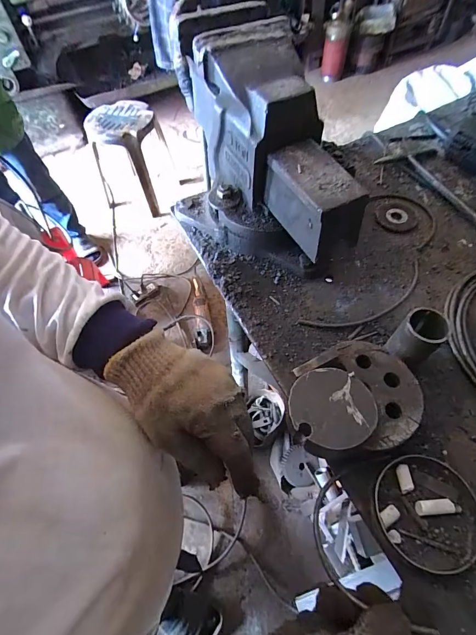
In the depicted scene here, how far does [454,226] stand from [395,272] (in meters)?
0.135

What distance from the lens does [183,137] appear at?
7.296 feet

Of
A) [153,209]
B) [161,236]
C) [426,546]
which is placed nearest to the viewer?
[426,546]

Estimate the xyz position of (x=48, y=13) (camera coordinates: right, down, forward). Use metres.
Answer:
(-0.918, -1.470, 1.630)

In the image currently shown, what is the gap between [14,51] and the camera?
1.629 m

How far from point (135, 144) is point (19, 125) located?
1.574ft

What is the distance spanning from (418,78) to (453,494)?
1.939m

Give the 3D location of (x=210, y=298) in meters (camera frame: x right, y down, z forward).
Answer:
(-0.126, -0.088, 1.564)

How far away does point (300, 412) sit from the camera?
0.288 meters

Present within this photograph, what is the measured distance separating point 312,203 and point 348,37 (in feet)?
8.571

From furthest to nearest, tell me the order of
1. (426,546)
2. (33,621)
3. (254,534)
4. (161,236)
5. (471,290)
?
(161,236) → (254,534) → (471,290) → (426,546) → (33,621)

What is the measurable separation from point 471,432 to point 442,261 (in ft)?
0.772

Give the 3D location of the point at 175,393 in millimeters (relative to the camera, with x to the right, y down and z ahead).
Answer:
(-51, 62, 275)

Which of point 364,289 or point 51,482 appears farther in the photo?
point 364,289

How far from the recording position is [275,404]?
1161mm

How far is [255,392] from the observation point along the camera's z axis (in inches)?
45.51

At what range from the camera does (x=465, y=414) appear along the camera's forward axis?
354 mm

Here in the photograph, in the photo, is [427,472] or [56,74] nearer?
[427,472]

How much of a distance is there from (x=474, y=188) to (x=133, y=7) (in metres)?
1.886

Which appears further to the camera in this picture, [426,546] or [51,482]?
[426,546]

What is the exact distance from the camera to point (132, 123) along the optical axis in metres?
1.539

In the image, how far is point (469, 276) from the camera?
44.8cm

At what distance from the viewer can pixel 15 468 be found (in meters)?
0.195
